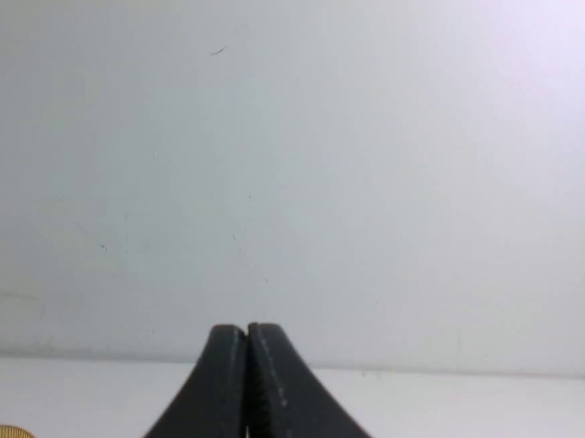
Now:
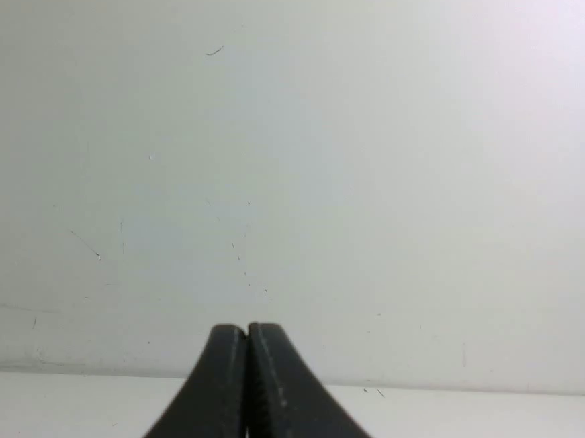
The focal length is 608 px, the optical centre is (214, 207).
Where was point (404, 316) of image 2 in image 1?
[403, 302]
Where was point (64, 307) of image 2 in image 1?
[70, 296]
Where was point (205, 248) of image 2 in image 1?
[207, 238]
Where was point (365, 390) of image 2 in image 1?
[364, 373]
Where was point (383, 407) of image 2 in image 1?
[382, 391]
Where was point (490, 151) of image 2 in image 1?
[487, 140]
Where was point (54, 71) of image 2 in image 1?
[58, 65]
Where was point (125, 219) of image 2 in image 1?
[130, 210]
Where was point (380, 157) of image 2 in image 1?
[379, 148]
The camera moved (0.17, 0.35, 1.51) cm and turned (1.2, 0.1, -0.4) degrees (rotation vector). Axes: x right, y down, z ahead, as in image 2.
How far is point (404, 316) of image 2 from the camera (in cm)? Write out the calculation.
Same point in image 1: (403, 302)
Lens distortion: small
Corrected for the turn = (403, 302) rotated by (-1.2, -0.1, 0.4) degrees = (402, 316)
Shift in x = 402 - 404 = -2 px, too small to triangulate
Depth by eye: about 71.9 cm
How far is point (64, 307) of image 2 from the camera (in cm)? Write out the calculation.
Same point in image 1: (70, 296)
Lens distortion: small
Corrected for the turn = (70, 296) rotated by (-1.2, -0.1, 0.4) degrees = (68, 308)
Shift in x = 68 - 64 = 4 px, too small to triangulate
Depth by eye: about 72.5 cm
